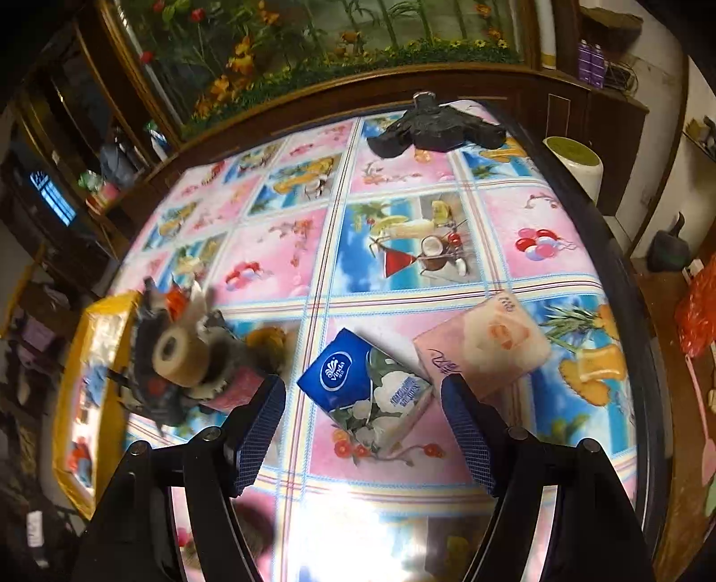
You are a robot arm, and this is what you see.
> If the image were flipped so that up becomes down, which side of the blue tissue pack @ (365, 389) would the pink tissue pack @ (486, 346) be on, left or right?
right
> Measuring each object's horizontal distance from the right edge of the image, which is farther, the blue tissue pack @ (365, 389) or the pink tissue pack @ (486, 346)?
the blue tissue pack
